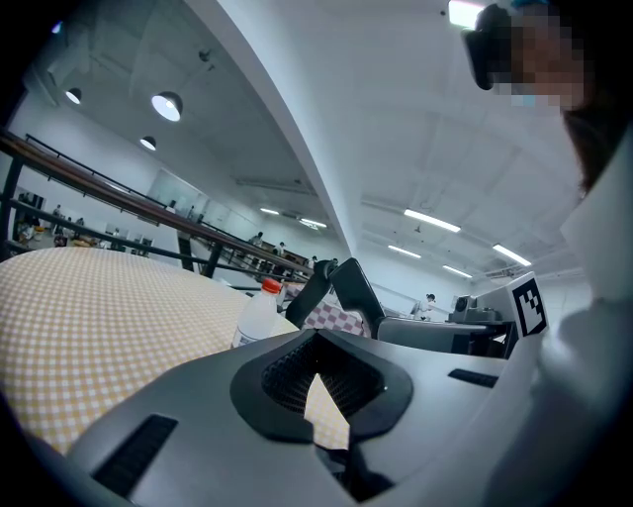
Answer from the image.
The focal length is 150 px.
**Question:** Work out how far pixel <227, 216> is from pixel <205, 210>. Measure in m. Round it. Digits only.
**Answer:** 1.0

**Question:** How far is pixel <227, 216> beyond pixel <440, 253> as seen from the camera? Measure in m. Round it. Digits only.
**Answer:** 1.3

**Question:** Which is further off, pixel <203, 155> or pixel <413, 192>?
**Answer:** pixel <203, 155>

